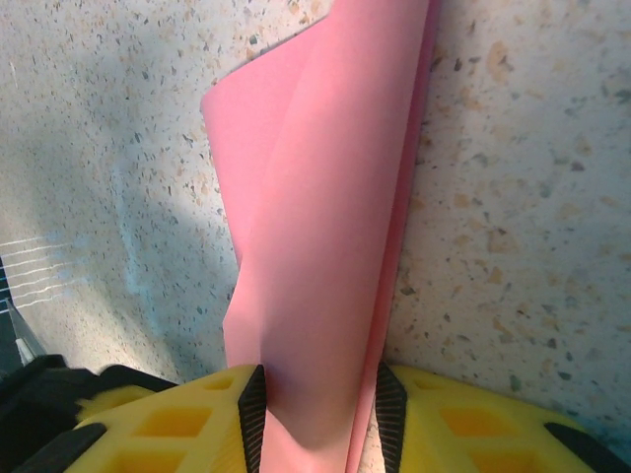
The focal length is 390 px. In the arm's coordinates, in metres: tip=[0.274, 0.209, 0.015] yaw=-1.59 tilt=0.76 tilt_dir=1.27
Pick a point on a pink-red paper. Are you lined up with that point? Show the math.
Pink-red paper: pixel (314, 125)
Where the gripper would land if lowered straight down: (322, 383)
Offset right in the image ≈ -0.001 m
Offset up in the image ≈ 0.060 m
Image right, in the arm's axes = (cos(yaw), sin(yaw)) = (cos(-1.59), sin(-1.59)) = (-0.019, -1.000)
Image up, in the arm's axes = (-sin(yaw), cos(yaw)) = (1.000, -0.019)
Move = offset right × image right + offset up × image up = -0.001 × (-0.019, -1.000) + 0.060 × (1.000, -0.019) = (0.060, 0.000) m
New position = tip + move = (0.274, 0.209) + (0.060, 0.000) = (0.334, 0.209) m
Length of the move = √(0.060² + 0.000²) = 0.060 m
Lined up (within 0.02 m)? 0.060 ≥ 0.02, so no
